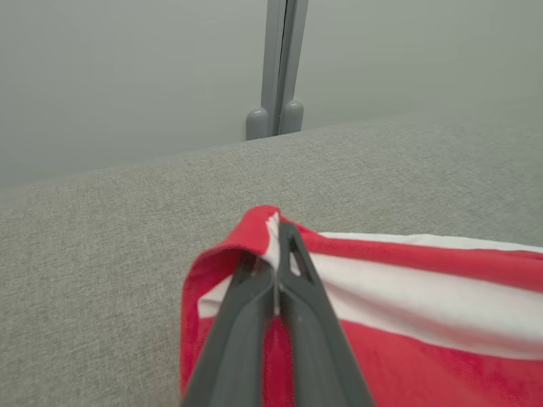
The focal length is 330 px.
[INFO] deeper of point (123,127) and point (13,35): point (123,127)
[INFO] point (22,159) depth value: 435 mm
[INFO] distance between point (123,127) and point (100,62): 95 mm
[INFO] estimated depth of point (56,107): 409 mm
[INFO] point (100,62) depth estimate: 392 mm
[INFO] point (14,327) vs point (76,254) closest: point (14,327)
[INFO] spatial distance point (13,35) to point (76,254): 308 mm
